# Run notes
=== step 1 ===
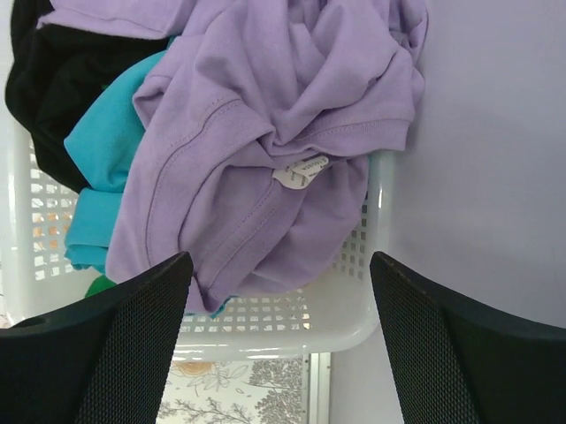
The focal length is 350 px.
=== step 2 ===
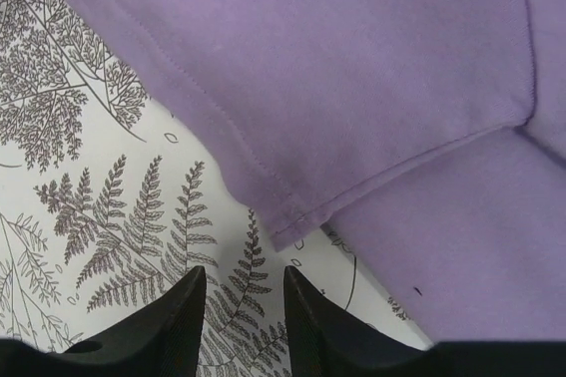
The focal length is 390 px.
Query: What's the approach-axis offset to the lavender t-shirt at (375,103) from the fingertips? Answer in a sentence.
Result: The forward distance from the fingertips along the gripper's axis to the lavender t-shirt at (375,103) is 2.8 cm.
